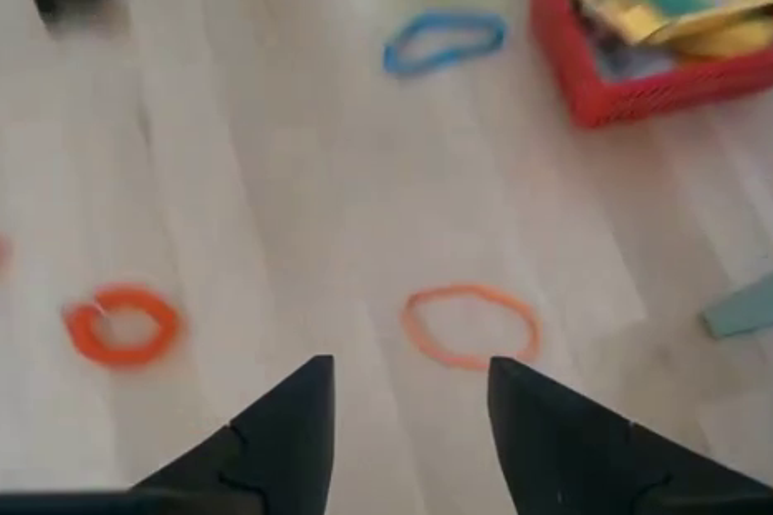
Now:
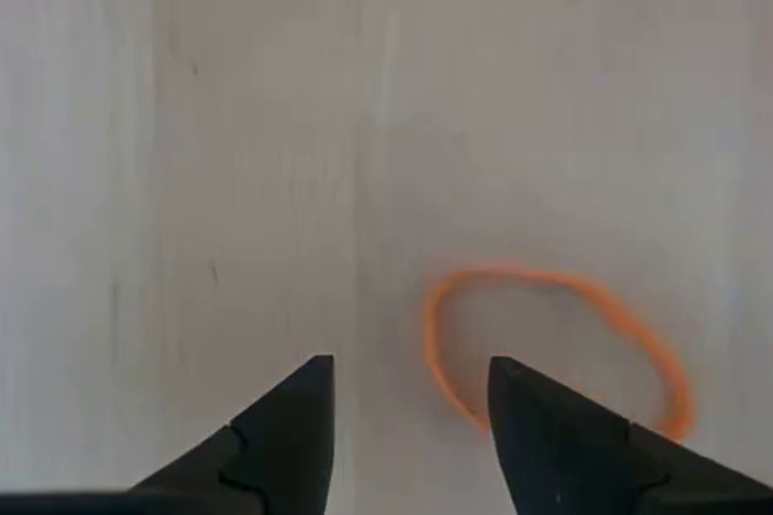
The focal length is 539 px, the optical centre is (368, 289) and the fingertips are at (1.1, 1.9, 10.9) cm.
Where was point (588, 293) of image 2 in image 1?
[476, 289]
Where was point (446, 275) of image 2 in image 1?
[407, 297]
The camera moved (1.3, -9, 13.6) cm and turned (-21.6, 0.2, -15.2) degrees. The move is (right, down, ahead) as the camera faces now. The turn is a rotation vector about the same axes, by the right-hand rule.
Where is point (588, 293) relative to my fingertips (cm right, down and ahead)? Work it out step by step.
In image 1: (476, 289)
Lens distortion: small
Without the rotation = (476, 289) rotated by (21.6, -0.2, 15.2) degrees = (505, 110)
Disparity in y = 110 − 293 = -183 px
Pixels from centre = 110 − 289 = -179 px
Depth = (focal length × move down − pixels from centre × move ahead) / disparity = (539 × (-9) − (-179) × 13.6) / (-183) = (-4851 − (-2434.4)) / (-183) = -2416.6 / (-183) = 13.2 cm
Right of the camera = (x − centre x) × depth / focal length = (588 − 368) × 13.2 / 539 = 5.4 cm
Down from the camera = (y − centre y) × depth / focal length = (293 − 289) × 13.2 / 539 = 0.1 cm
Offset = (right, down, depth) − fingertips = (5.4, 0.1, 13.2) − (1.1, 1.9, 10.9) = (4.3, -1.8, 2.3) cm
Is that point where the fingertips would close? no
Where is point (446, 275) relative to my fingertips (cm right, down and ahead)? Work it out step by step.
In image 1: (407, 297)
Lens distortion: small
Without the rotation = (407, 297) rotated by (21.6, -0.2, 15.2) degrees = (432, 98)
Disparity in y = 98 − 275 = -177 px
Pixels from centre = 98 − 289 = -191 px
Depth = (focal length × move down − pixels from centre × move ahead) / disparity = (539 × (-9) − (-191) × 13.6) / (-177) = (-4851 − (-2597.6)) / (-177) = -2253.4 / (-177) = 12.7 cm
Right of the camera = (x − centre x) × depth / focal length = (446 − 368) × 12.7 / 539 = 1.8 cm
Down from the camera = (y − centre y) × depth / focal length = (275 − 289) × 12.7 / 539 = -0.3 cm
Offset = (right, down, depth) − fingertips = (1.8, -0.3, 12.7) − (1.1, 1.9, 10.9) = (0.7, -2.2, 1.8) cm
Is that point where the fingertips would close? no
